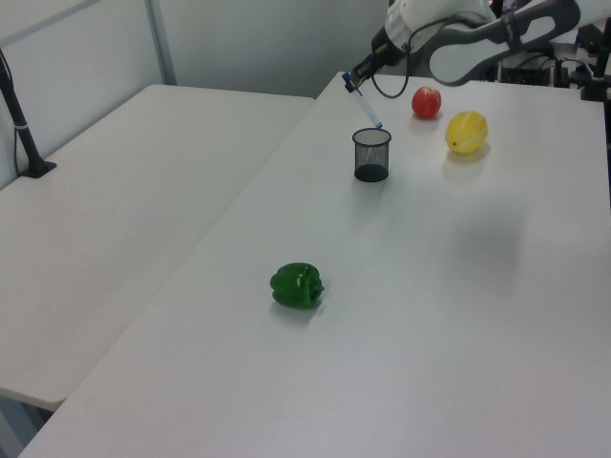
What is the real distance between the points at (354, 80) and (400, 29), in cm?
16.6
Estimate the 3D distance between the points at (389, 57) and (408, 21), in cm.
9.2
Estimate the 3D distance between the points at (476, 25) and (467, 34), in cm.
5.7
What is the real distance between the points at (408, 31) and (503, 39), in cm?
20.1
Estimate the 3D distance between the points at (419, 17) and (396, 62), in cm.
12.1
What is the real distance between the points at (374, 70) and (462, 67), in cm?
25.2
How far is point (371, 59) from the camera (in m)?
1.175
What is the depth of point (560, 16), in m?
0.898
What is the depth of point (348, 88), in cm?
127.0
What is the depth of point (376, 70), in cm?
120.4
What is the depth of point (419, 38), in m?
1.096
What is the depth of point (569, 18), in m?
0.898
